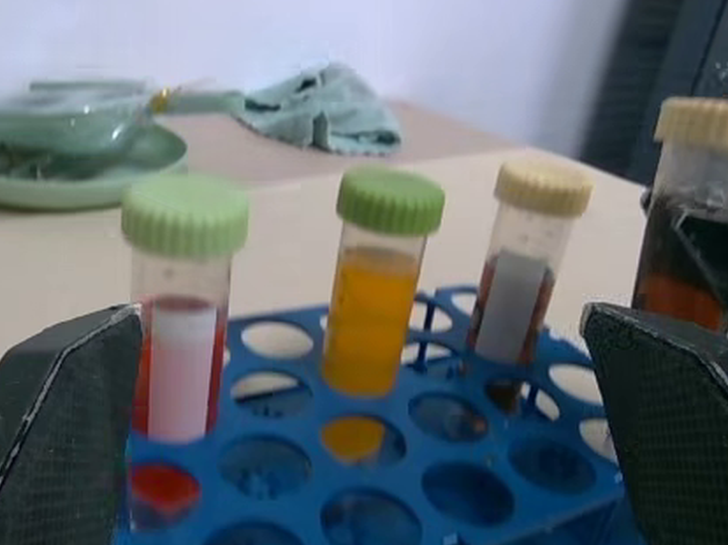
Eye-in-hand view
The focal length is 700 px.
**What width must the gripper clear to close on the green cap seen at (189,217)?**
1.3 in

